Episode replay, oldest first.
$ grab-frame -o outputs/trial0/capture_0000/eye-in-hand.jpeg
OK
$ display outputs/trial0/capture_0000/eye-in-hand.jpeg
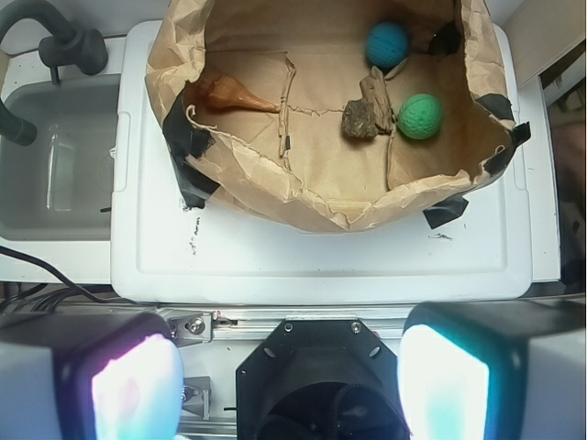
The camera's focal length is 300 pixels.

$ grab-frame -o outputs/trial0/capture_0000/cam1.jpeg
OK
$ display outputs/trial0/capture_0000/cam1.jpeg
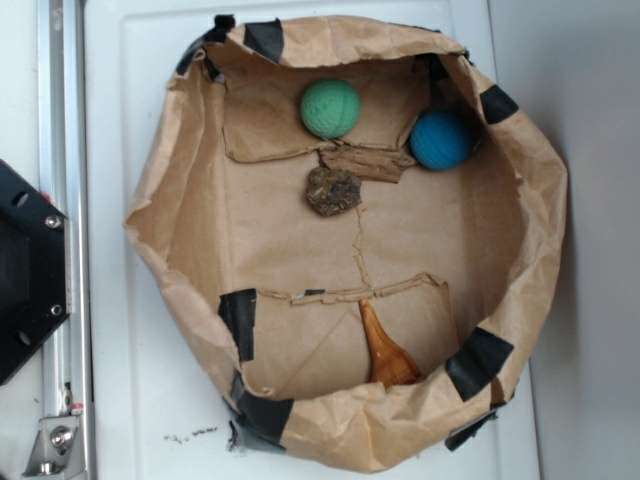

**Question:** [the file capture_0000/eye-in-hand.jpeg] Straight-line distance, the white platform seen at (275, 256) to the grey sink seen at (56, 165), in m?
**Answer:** roughly 0.282 metres

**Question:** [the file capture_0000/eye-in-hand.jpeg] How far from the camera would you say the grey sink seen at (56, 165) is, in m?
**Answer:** roughly 0.340 metres

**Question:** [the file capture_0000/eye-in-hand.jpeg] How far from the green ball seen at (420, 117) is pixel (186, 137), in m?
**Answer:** roughly 0.200 metres

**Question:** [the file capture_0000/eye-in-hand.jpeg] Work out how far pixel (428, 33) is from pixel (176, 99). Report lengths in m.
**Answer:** roughly 0.261 metres

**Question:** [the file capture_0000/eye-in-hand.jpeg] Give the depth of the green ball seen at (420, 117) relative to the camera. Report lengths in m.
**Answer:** roughly 0.258 metres

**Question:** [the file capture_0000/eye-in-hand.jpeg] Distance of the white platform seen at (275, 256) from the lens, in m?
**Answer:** roughly 0.290 metres

